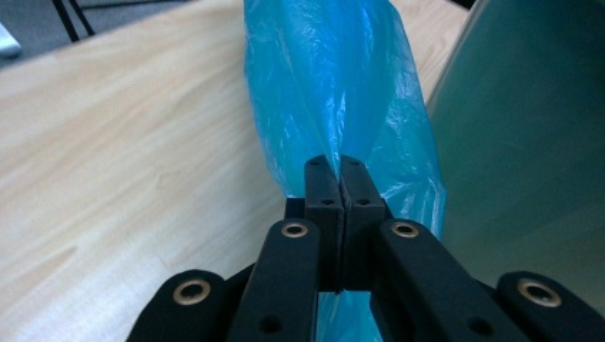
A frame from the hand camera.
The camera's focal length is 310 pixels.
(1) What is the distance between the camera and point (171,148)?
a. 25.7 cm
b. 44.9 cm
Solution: a
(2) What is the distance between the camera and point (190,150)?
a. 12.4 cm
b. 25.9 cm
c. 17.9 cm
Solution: b
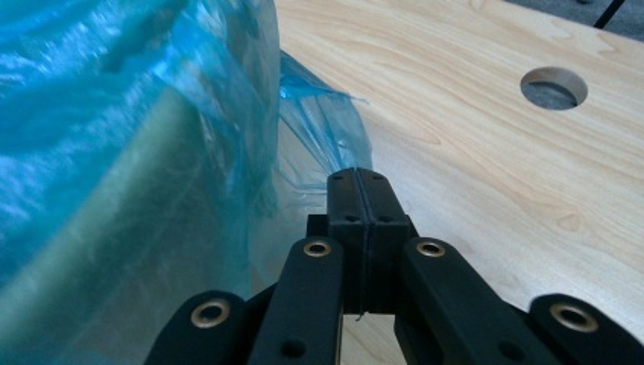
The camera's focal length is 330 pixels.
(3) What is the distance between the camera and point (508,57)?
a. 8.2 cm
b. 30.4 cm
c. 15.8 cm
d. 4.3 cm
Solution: b
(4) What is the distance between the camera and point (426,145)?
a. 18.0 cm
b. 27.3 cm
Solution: b
